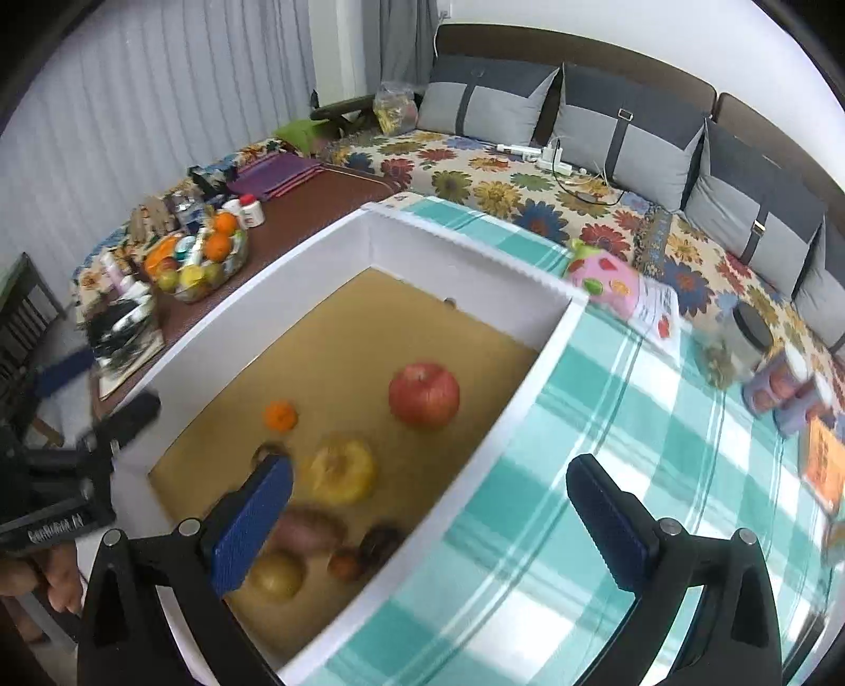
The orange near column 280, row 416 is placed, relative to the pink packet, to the left in this shot.
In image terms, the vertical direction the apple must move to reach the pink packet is up.
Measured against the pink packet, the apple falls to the left in the image.
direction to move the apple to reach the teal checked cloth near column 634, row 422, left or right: right
